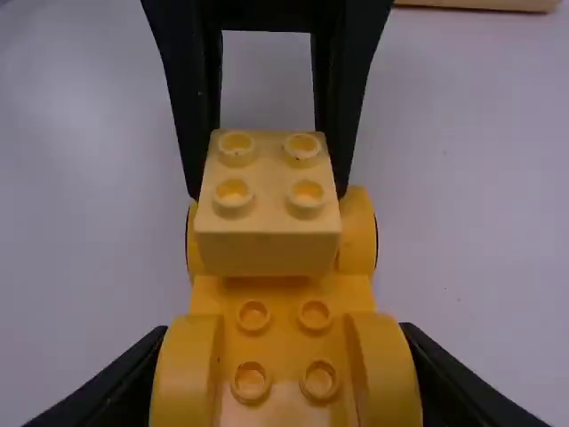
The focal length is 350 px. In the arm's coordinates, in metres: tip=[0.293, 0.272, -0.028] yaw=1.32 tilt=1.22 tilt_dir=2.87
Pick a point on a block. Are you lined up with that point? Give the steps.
Block: pixel (268, 220)
Where the gripper would land if it went straight down: (288, 345)
Gap right in the picture: about -0.006 m
Gap up in the picture: about 0.017 m
Picture right, in the arm's axes = (cos(yaw), sin(yaw)) = (cos(1.32), sin(1.32)) = (0.248, 0.969)
Picture up, in the arm's axes = (-sin(yaw), cos(yaw)) = (-0.969, 0.248)
Move = gap right * picture right + gap up * picture up = -0.006 * (0.248, 0.969) + 0.017 * (-0.969, 0.248) = (-0.018, -0.002) m
New position = tip + move = (0.293, 0.272) + (-0.018, -0.002) = (0.275, 0.270) m
Length of the move = sqrt((-0.018)^2 + (-0.002)^2) = 0.018 m
Lined up (within 0.02 m)? 0.018 < 0.02, so yes
